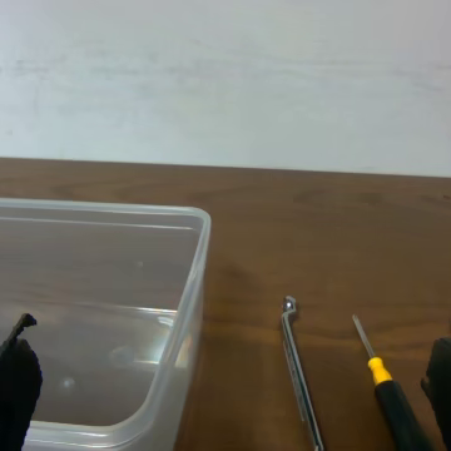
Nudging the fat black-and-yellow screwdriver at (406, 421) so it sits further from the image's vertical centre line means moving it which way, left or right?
right
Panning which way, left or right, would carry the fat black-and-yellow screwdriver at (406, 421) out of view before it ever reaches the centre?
left
